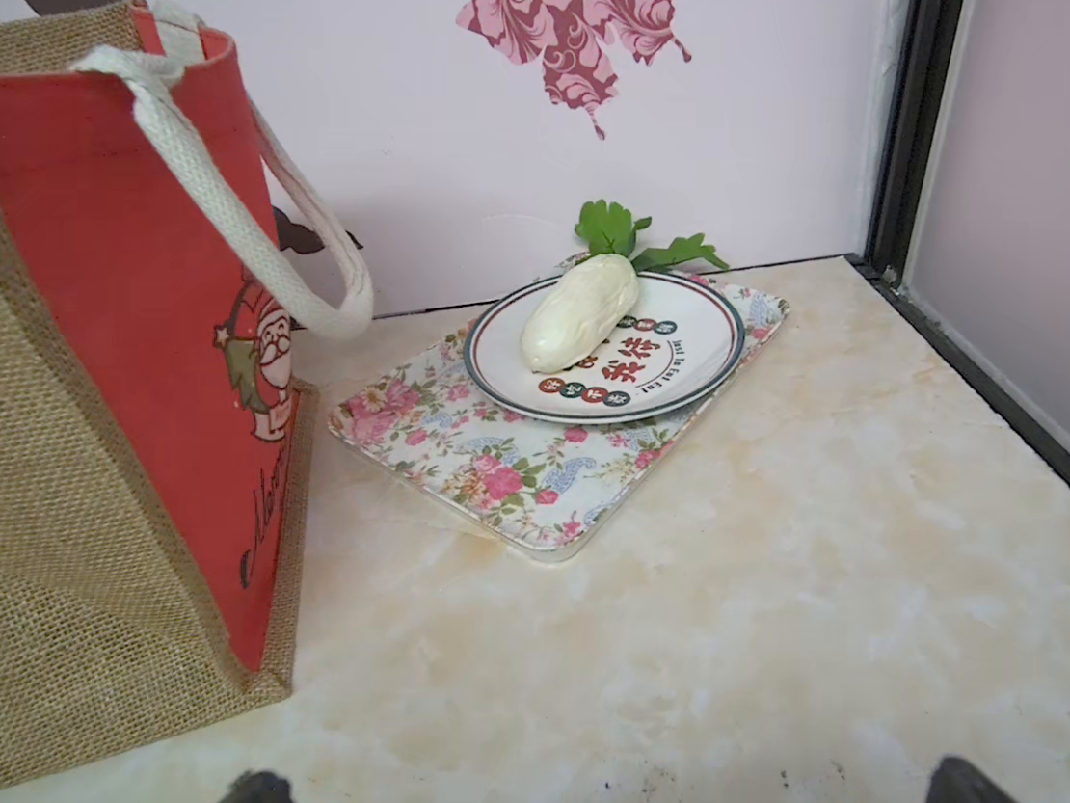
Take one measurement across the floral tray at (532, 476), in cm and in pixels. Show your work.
Physical span: about 21.9 cm
Edge pixels: (330, 412), (648, 469)
Apparent span = sqrt((648 - 330)^2 + (469 - 412)^2) = 323 px
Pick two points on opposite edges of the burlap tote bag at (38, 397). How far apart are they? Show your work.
Physical span: about 32.1 cm
Edge pixels: (38, 19), (38, 775)
Apparent span = 775 - 19 = 756 px
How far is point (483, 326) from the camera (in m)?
0.50
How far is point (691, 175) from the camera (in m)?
0.61
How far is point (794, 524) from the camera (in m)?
0.36
